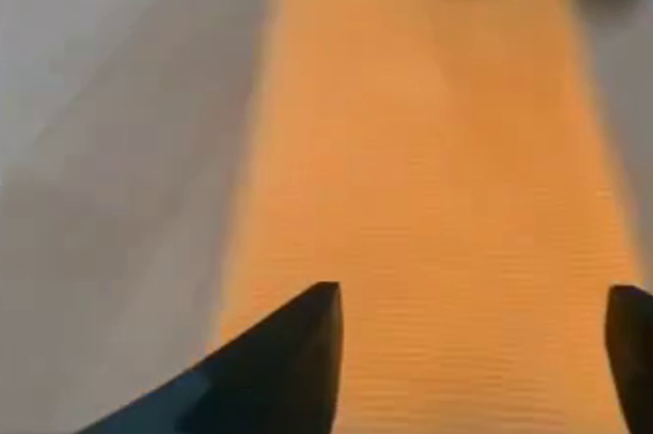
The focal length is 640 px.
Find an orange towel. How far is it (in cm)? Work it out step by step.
Location: (429, 194)
Edge pixels: (235, 213), (631, 237)
Span in pixels = √((631 − 235)² + (237 − 213)²) = 397 px
Physical span ≈ 11.3 cm
Depth = focal length × physical span / span in pixels = 640 × 11.3 / 397 = 18.2 cm
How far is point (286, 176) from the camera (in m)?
0.181
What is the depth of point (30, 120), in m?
0.192
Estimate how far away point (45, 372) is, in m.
0.152
